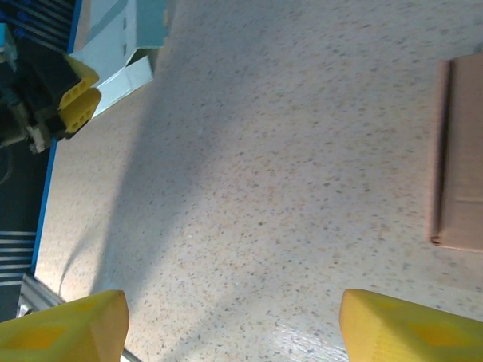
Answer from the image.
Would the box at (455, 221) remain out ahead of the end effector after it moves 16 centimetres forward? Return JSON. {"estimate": false}
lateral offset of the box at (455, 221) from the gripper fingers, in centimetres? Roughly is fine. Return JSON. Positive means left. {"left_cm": -11}
